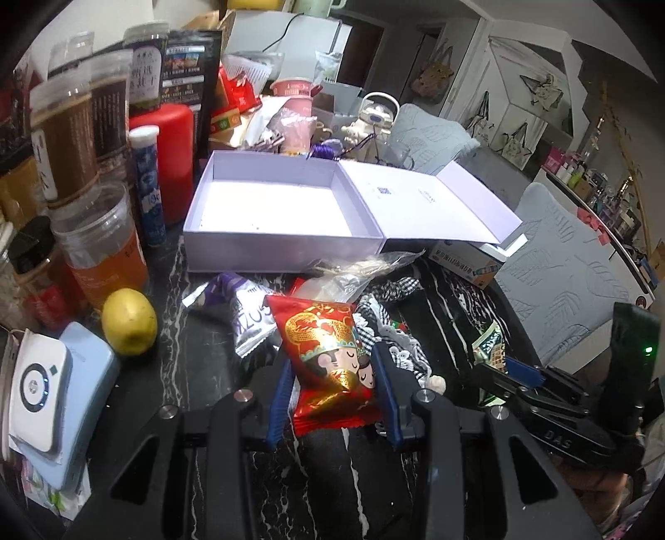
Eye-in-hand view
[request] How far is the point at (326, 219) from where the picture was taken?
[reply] 38.4cm
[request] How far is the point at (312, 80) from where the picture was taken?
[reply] 52.7cm
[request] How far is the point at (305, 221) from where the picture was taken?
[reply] 36.5cm
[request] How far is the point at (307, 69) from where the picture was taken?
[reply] 49.1cm
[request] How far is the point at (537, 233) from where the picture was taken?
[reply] 52.6cm
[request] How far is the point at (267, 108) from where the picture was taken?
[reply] 40.2cm
